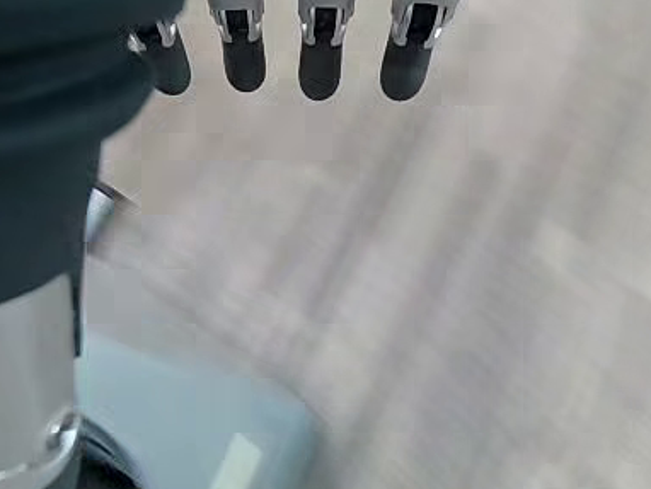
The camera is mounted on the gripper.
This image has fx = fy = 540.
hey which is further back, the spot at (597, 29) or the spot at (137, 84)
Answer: the spot at (597, 29)
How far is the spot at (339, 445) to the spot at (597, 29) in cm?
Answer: 62 cm
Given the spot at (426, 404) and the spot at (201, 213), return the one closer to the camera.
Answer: the spot at (426, 404)
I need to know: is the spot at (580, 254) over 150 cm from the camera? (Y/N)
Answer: N
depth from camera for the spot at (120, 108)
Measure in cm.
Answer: 6 cm
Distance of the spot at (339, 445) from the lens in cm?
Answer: 66 cm
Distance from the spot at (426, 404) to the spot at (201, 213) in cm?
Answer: 45 cm
